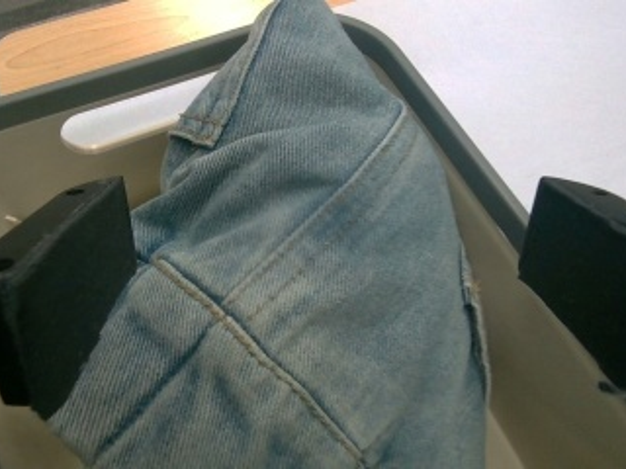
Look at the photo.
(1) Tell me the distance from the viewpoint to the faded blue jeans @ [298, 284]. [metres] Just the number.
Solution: 0.110
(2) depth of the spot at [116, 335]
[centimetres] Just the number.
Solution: 9.7
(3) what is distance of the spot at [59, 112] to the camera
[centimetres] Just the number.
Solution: 16.5
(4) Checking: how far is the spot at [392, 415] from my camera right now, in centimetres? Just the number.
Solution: 11.5
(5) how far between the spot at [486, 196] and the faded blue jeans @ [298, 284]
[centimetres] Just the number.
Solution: 8.0
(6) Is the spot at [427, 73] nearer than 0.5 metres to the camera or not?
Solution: yes
